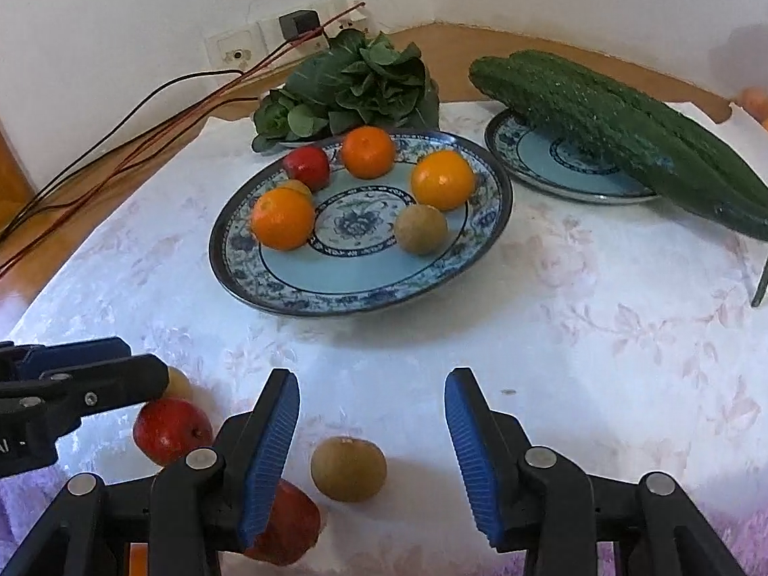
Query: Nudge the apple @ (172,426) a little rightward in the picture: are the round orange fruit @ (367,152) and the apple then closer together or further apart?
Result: closer together
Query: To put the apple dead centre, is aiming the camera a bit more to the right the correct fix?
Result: no
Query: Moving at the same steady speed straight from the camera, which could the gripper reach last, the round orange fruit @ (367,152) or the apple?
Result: the round orange fruit
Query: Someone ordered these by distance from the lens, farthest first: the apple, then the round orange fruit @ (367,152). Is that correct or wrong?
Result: wrong
